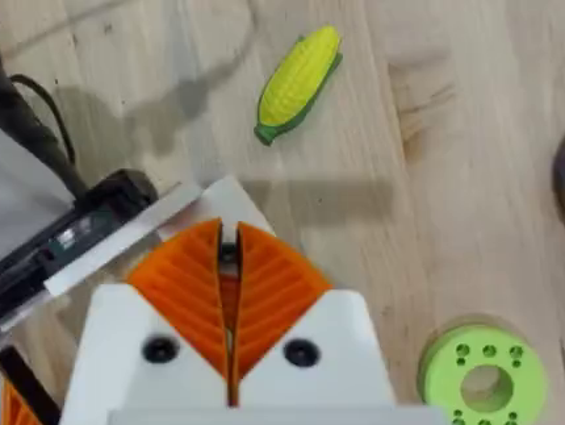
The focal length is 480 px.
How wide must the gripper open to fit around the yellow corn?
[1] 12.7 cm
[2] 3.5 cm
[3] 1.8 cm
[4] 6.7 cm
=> [2]
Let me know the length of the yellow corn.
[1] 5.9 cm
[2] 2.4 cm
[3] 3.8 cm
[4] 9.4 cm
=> [4]
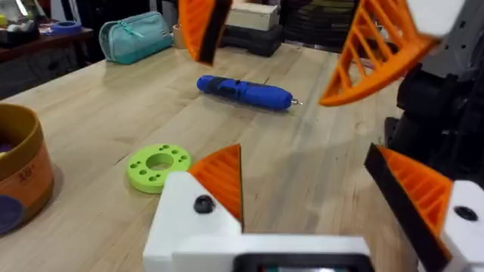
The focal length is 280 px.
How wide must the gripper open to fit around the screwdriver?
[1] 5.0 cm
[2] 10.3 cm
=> [1]
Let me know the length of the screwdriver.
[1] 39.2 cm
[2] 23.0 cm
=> [2]
